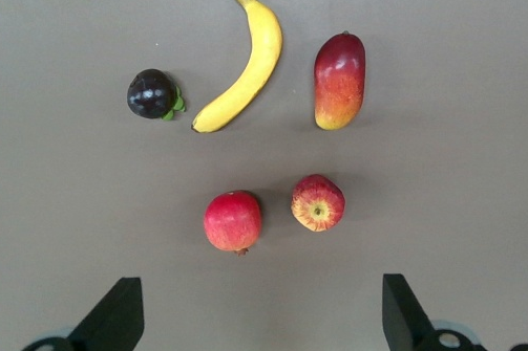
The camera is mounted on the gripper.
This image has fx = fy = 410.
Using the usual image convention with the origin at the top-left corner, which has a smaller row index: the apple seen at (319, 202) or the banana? The banana
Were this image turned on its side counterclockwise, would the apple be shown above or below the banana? Above
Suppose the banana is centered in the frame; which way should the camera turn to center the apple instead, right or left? Right
